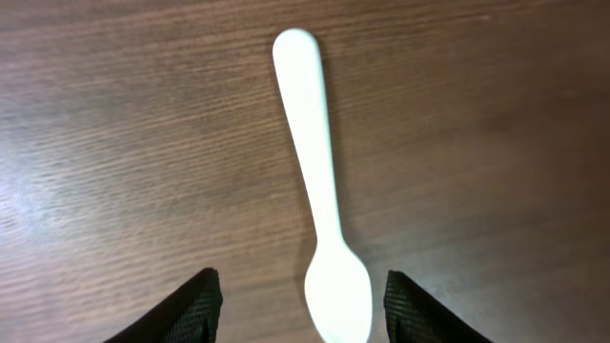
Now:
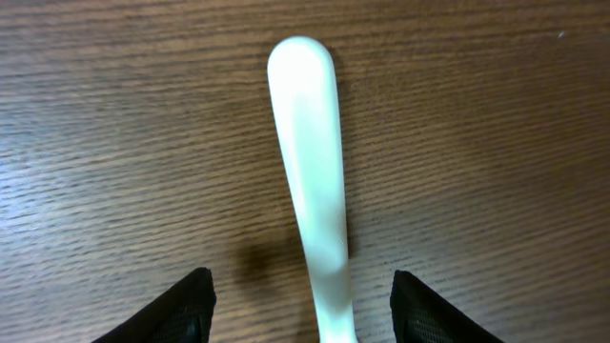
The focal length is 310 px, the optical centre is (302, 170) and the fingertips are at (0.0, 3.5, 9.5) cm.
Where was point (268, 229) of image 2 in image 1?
[278, 165]
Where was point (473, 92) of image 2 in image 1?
[421, 63]
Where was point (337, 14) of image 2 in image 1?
[320, 11]
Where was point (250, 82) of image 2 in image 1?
[260, 62]
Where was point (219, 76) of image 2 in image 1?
[239, 60]
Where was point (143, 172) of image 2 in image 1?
[189, 127]
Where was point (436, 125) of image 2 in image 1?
[395, 87]
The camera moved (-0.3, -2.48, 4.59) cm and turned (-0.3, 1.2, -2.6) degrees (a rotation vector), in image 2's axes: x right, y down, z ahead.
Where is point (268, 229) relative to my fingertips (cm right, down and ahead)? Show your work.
Match in image 1: (278, 165)
Lens distortion: small
Without the rotation = (278, 165) rotated by (0.3, -1.2, 2.6) degrees = (272, 162)
Disparity in y = 162 - 229 = -67 px
Pixels from centre = 162 - 170 = -8 px
Depth = (focal length * move down - pixels from centre * move ahead) / disparity = (310 * (-2.48) - (-8) * 4.59) / (-67) = (-768.8 - (-36.72)) / (-67) = -732.08 / (-67) = 10.9 cm
Right of the camera = (x - centre x) * depth / focal length = (268 - 302) * 10.9 / 310 = -1.2 cm
Down from the camera = (y - centre y) * depth / focal length = (229 - 170) * 10.9 / 310 = 2.1 cm
Offset = (right, down, depth) - fingertips = (-1.2, 2.1, 10.9) - (0.0, 3.5, 9.5) = (-1.2, -1.4, 1.4) cm
Between the fingers? no
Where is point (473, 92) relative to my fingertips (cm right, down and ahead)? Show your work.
Match in image 1: (421, 63)
Lens distortion: small
Without the rotation = (421, 63) rotated by (0.3, -1.2, 2.6) degrees = (419, 67)
Disparity in x = 419 - 473 = -54 px
Pixels from centre = 419 - 302 = 117 px
Depth = (focal length * move right - pixels from centre * move ahead) / disparity = (310 * (-0.3) - 117 * 4.59) / (-54) = (-93 - 537.03) / (-54) = -630.03 / (-54) = 11.7 cm
Right of the camera = (x - centre x) * depth / focal length = (473 - 302) * 11.7 / 310 = 6.5 cm
Down from the camera = (y - centre y) * depth / focal length = (92 - 170) * 11.7 / 310 = -2.9 cm
Offset = (right, down, depth) - fingertips = (6.5, -2.9, 11.7) - (0.0, 3.5, 9.5) = (6.5, -6.4, 2.2) cm
Between the fingers? no
